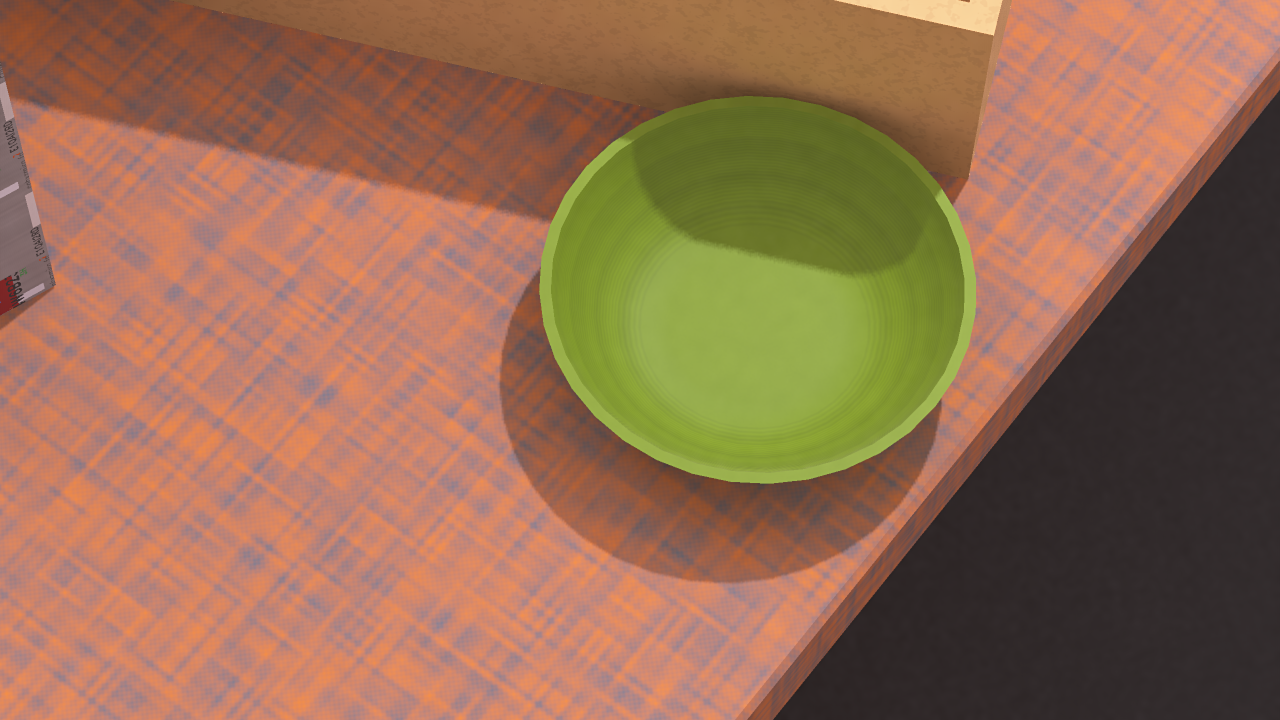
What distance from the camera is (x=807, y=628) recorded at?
3.383 ft

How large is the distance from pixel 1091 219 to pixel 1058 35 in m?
0.06

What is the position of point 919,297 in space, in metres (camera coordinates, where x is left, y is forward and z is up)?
(-0.073, 1.060, 0.016)

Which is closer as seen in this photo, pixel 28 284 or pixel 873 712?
pixel 28 284

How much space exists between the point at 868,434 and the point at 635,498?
0.06 metres

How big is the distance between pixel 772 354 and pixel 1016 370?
6.5 cm

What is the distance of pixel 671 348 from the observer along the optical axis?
106.2cm

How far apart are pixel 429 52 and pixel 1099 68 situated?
18.4 cm

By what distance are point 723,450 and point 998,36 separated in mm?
133

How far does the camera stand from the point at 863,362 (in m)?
1.06

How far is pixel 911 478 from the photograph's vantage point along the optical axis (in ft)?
3.45

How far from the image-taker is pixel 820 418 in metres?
1.05

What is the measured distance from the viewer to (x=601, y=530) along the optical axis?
41.05 inches

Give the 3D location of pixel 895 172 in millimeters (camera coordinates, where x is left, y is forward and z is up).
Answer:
(-67, 1065, 49)

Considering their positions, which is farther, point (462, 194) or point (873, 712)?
point (873, 712)

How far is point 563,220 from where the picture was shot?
1053 mm

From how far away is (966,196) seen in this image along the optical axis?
1.09m

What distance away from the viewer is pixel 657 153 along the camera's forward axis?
1.07 m

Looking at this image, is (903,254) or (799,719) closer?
(903,254)

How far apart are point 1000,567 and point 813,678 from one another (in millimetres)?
104

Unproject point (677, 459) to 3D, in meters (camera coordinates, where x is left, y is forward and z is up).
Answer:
(-0.009, 1.022, -0.025)
